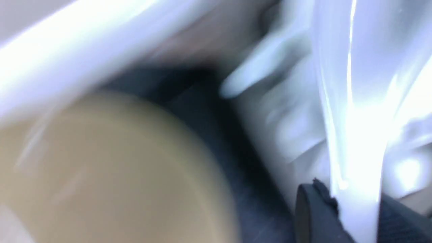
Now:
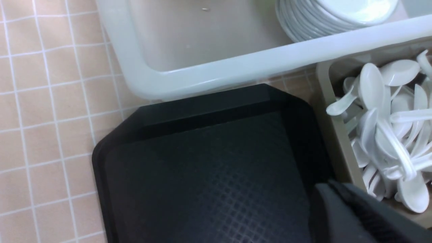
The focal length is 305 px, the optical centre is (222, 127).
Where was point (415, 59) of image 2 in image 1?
out of view
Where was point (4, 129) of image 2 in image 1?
out of view
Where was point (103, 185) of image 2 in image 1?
out of view
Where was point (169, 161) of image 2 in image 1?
out of view
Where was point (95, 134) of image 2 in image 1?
out of view
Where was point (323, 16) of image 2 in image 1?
out of view
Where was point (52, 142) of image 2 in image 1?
out of view
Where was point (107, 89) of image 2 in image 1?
out of view
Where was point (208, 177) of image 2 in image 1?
out of view
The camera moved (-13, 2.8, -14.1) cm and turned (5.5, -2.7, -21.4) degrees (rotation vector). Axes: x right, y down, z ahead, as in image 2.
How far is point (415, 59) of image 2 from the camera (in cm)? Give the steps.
Match in image 1: out of view, so can't triangulate
Depth by eye ≈ 44.3 cm
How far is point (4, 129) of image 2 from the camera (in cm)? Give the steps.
Match in image 1: out of view, so can't triangulate
Depth by eye ≈ 37.5 cm
